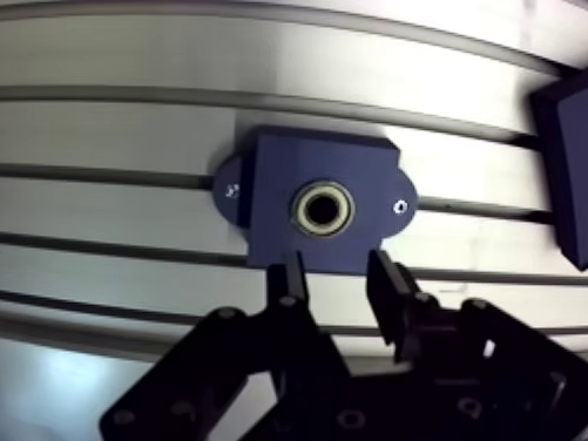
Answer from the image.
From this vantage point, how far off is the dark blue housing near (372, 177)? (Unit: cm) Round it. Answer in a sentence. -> The range from the camera to the dark blue housing near (372, 177) is 24 cm.
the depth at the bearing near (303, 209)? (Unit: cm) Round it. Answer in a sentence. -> The bearing near (303, 209) appears at a camera distance of 24 cm.
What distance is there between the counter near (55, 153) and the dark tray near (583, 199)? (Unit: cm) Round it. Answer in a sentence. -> The estimated distance from the dark tray near (583, 199) to the counter near (55, 153) is 33 cm.
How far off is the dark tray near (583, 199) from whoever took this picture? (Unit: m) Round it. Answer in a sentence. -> The distance from the camera to the dark tray near (583, 199) is 0.25 m.
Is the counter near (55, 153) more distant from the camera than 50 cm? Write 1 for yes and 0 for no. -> 0
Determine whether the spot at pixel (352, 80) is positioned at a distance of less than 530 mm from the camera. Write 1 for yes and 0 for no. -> 1
